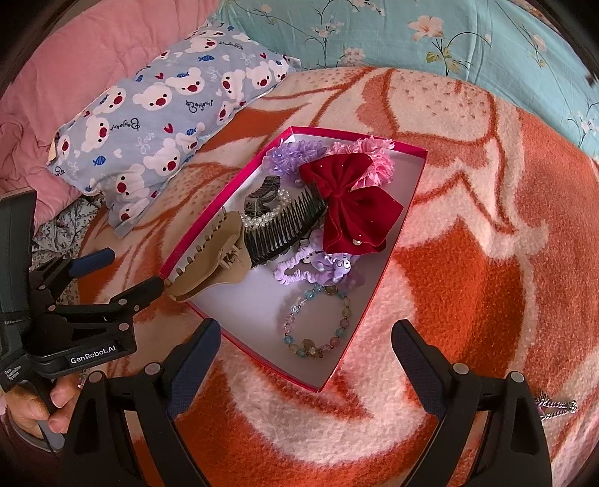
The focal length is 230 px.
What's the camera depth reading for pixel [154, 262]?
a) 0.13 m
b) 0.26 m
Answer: b
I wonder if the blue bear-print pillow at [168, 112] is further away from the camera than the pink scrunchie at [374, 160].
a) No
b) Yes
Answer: b
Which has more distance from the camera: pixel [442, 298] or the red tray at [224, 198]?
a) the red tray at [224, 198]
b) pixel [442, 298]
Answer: a
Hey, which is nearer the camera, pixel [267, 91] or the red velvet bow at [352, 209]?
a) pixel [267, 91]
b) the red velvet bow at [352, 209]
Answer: b
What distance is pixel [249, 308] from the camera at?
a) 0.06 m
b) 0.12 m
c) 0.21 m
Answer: c
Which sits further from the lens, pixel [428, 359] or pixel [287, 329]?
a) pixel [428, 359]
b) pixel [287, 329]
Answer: b
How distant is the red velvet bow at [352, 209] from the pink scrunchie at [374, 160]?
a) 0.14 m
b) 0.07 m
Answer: b
